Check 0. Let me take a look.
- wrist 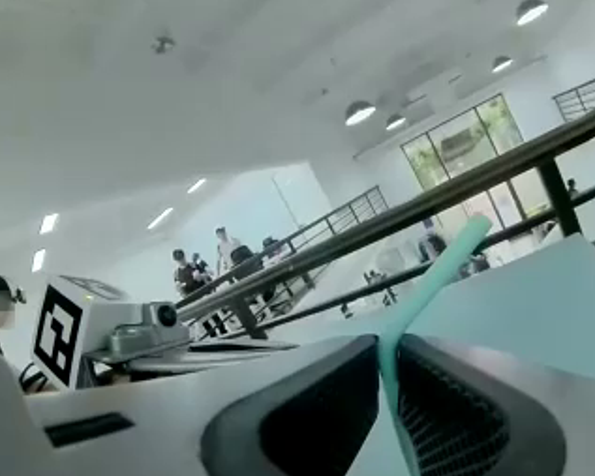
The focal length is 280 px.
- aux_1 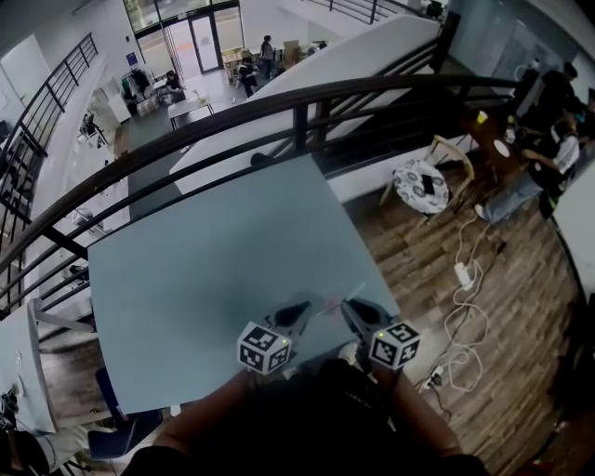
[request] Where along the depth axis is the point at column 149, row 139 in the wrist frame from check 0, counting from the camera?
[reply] Roughly 3.54 metres
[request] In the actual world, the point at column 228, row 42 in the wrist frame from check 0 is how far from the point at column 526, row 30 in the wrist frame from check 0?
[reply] Roughly 6.10 metres
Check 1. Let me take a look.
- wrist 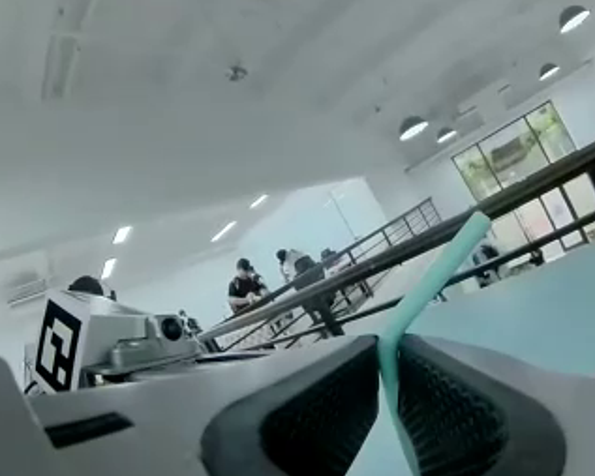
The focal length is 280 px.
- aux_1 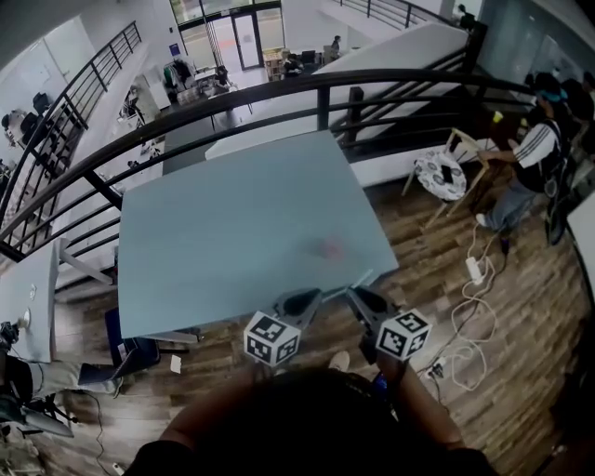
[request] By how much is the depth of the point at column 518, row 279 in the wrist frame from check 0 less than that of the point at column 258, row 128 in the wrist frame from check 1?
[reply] 3.74 metres
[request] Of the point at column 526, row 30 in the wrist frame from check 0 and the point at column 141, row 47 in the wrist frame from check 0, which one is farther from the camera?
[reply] The point at column 526, row 30 in the wrist frame from check 0
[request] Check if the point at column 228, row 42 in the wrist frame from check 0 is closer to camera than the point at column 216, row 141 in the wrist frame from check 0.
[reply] Yep
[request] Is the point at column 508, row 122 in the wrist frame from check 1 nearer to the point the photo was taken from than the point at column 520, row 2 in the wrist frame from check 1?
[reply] Nope
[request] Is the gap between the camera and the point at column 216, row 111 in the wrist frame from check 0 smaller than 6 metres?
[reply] Yep
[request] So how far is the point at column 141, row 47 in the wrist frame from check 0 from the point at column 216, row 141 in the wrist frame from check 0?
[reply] Roughly 1.74 metres
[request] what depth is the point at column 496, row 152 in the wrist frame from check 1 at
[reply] Roughly 5.33 metres
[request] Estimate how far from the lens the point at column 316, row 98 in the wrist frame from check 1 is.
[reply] Roughly 4.49 metres
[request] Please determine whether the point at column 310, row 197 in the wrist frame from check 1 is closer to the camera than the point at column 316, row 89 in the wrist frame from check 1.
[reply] Nope
